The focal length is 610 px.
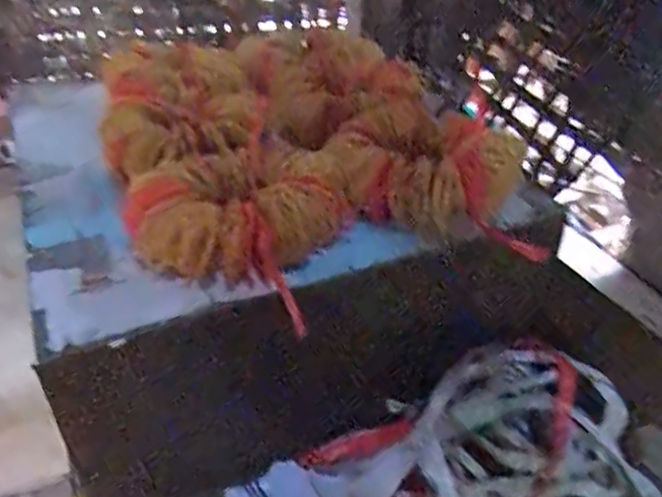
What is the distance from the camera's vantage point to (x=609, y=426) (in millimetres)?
619

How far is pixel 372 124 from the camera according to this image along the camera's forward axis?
66.1cm

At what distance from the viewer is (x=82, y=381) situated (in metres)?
0.494

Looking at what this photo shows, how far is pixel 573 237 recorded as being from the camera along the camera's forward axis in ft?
2.754

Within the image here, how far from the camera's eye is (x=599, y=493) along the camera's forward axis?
0.610 metres

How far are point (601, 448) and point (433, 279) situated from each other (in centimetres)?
24.2

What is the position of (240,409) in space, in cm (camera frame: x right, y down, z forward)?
(-8.8, 15.7, 59.6)

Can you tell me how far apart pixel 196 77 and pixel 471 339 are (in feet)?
1.554

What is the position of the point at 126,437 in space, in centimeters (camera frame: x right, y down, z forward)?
(-18.5, 17.1, 55.0)

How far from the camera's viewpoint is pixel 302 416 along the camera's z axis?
63.0cm

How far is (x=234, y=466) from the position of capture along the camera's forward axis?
61.6 centimetres

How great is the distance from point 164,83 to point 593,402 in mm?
624

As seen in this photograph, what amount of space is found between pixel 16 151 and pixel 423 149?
78.0 centimetres

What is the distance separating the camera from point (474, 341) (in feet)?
2.167

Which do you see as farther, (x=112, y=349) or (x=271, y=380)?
(x=271, y=380)

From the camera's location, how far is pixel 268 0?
1.157m

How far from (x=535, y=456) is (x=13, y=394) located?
3.686 ft

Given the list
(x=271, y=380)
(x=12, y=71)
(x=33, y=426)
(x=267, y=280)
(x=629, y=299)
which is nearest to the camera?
(x=267, y=280)

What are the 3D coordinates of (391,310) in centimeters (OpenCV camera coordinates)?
(6.1, 6.3, 61.1)

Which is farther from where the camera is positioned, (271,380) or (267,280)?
(271,380)

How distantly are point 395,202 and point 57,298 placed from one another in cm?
31.0

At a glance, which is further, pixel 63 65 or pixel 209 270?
pixel 63 65

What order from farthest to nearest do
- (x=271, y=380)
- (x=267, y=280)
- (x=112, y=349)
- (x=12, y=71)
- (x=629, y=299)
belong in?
(x=12, y=71), (x=629, y=299), (x=271, y=380), (x=267, y=280), (x=112, y=349)
